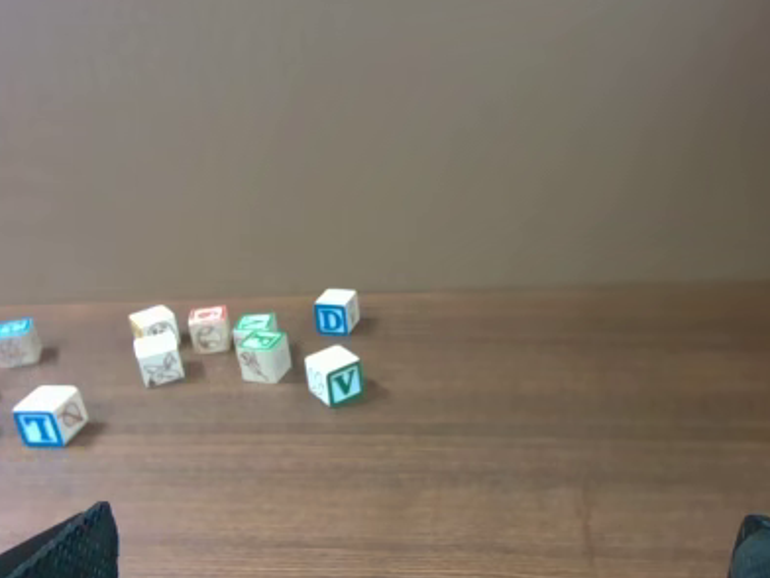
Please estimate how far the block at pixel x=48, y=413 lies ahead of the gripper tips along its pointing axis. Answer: about 278 millimeters
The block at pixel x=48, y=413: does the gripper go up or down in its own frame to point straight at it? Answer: down
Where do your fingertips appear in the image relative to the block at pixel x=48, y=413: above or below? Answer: below
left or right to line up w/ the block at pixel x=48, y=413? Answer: left
